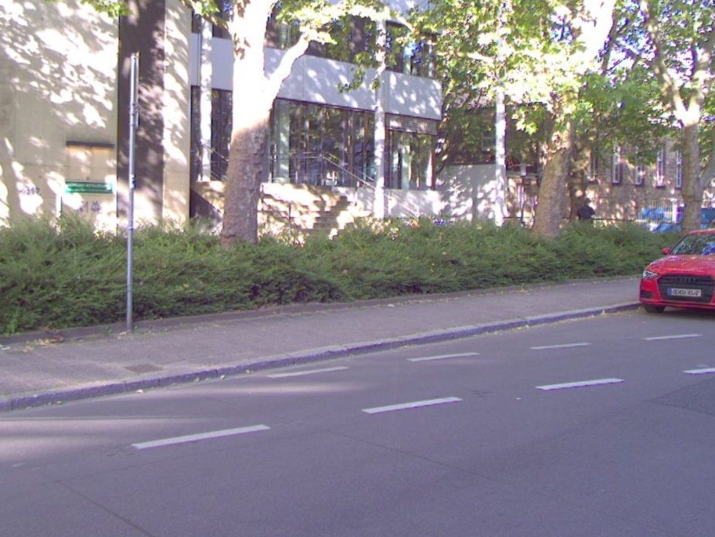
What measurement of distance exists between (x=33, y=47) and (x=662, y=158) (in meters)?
52.9

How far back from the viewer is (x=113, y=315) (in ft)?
29.9

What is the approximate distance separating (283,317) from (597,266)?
391 inches

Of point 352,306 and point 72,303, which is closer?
point 72,303

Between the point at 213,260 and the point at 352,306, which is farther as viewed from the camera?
the point at 352,306

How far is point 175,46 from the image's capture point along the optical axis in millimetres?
18846

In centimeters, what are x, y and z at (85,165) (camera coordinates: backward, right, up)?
(-1715, -625, 226)

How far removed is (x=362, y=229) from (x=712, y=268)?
5634mm

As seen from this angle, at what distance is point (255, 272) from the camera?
10737 millimetres

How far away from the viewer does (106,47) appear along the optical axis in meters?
17.3

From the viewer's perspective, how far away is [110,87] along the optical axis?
1746 cm

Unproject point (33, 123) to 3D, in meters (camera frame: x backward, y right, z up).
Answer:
(-16.09, -7.10, 3.04)

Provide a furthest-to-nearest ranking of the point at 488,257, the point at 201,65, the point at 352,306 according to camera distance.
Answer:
1. the point at 201,65
2. the point at 488,257
3. the point at 352,306

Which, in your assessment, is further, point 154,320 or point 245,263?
point 245,263

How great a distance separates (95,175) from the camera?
17.3m

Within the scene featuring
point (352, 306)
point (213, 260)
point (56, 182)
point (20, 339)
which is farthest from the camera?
point (56, 182)

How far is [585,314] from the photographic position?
13.3m

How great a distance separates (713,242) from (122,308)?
11.3 m

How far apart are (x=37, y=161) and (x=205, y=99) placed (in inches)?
229

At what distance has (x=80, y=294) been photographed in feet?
29.4

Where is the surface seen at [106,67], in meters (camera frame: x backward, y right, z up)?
(-17.36, -5.87, 4.52)

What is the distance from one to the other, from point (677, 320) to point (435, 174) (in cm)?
3134

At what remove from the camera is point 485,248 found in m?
15.9
